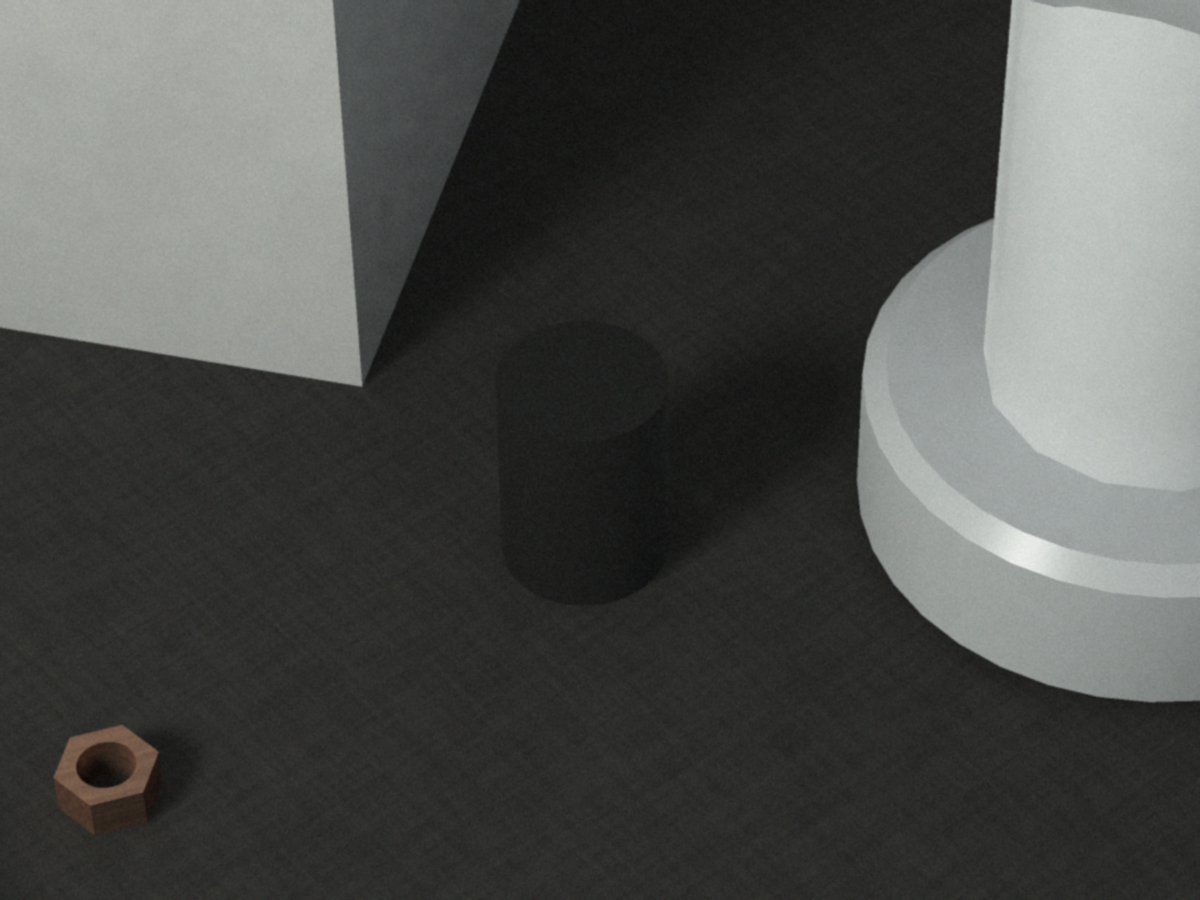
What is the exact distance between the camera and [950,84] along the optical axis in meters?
0.808

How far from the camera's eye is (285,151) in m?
0.708

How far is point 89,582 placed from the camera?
71.1 cm

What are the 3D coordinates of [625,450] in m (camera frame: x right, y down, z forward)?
(0.004, 0.000, 0.680)

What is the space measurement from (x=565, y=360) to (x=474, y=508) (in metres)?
0.046

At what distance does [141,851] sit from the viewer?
66.7 cm

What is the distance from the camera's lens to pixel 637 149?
79.5 cm

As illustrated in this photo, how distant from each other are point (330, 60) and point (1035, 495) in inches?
5.76

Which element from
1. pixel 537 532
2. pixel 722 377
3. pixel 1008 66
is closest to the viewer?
pixel 1008 66

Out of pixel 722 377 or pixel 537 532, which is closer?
pixel 537 532

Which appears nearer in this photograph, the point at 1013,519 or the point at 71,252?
the point at 1013,519

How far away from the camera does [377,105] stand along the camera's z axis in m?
0.723

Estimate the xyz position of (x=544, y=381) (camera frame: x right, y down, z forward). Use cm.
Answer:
(-1.0, -1.2, 68.7)

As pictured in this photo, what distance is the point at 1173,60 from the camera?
23.99 inches

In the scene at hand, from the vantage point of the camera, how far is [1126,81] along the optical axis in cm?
61.6

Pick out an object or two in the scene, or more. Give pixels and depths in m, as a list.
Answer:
- nut (103,760): 0.676 m

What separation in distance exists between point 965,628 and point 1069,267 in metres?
0.075
